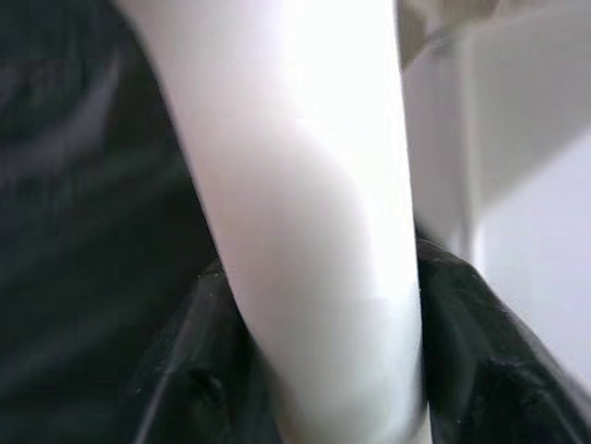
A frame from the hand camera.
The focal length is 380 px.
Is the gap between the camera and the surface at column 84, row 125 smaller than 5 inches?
No.
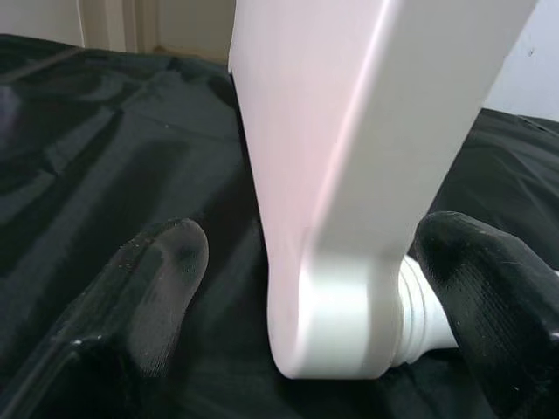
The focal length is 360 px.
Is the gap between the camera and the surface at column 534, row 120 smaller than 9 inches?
No.
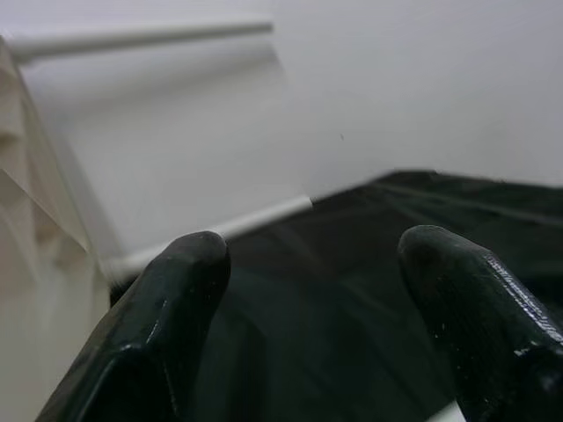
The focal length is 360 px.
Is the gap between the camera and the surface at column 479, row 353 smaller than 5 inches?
Yes.
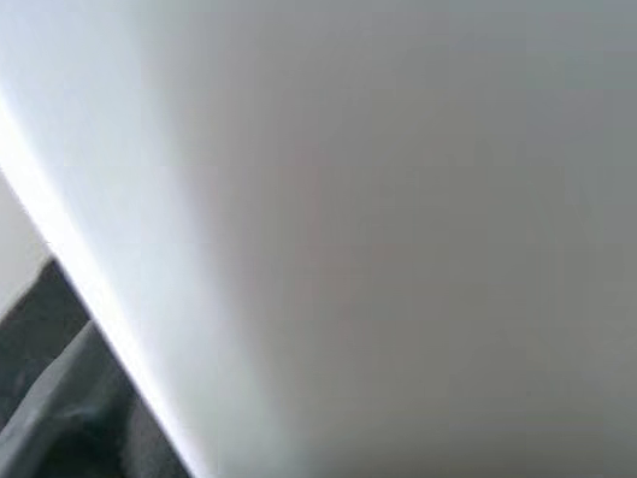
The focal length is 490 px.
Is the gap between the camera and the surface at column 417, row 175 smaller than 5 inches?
Yes.
